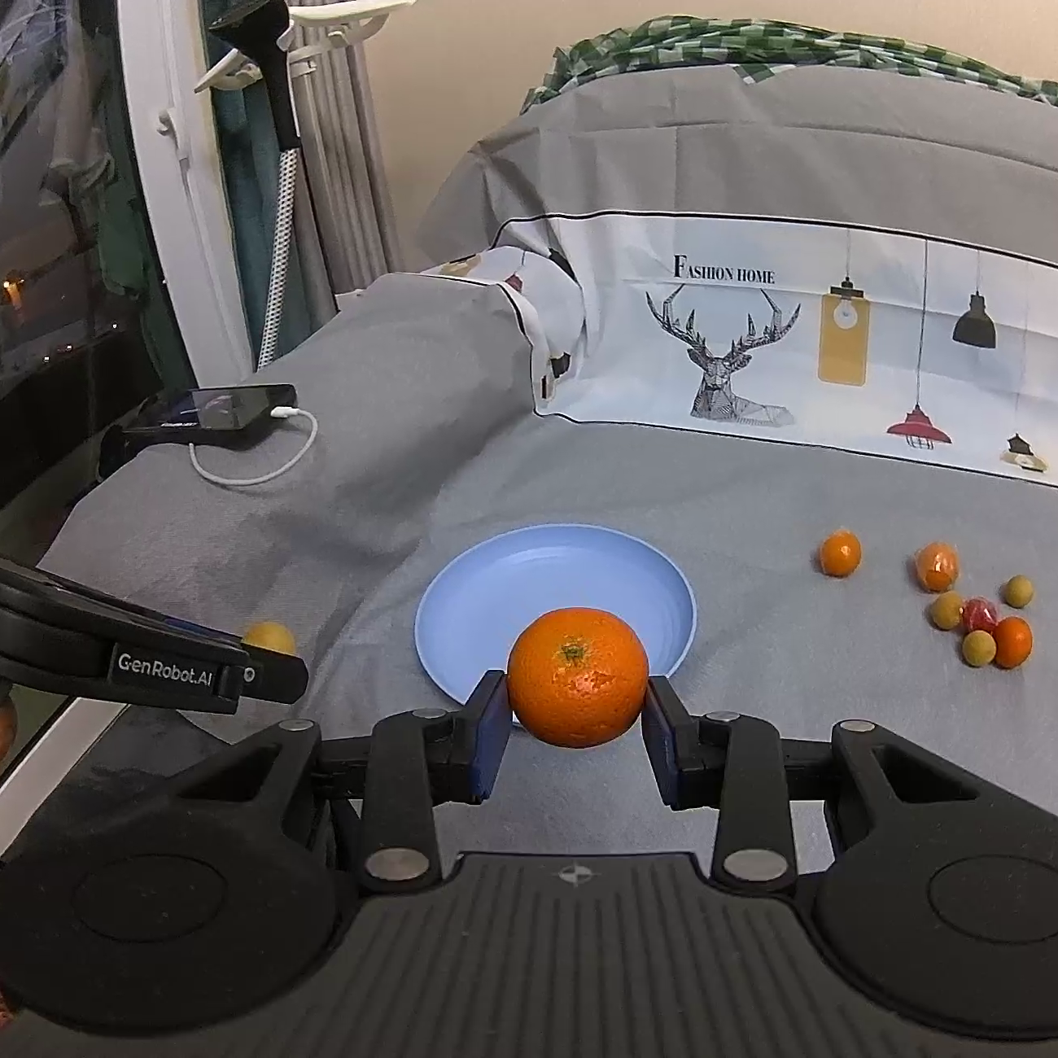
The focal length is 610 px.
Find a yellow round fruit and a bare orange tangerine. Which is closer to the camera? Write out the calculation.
Yellow round fruit: at (274, 637), depth ≈ 21.9 cm
Bare orange tangerine: at (577, 670), depth ≈ 13.2 cm
Comparison: 13.2 < 21.9
Closer: bare orange tangerine
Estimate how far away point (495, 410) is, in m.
0.618
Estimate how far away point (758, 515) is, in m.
0.541
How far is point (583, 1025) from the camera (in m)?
0.037
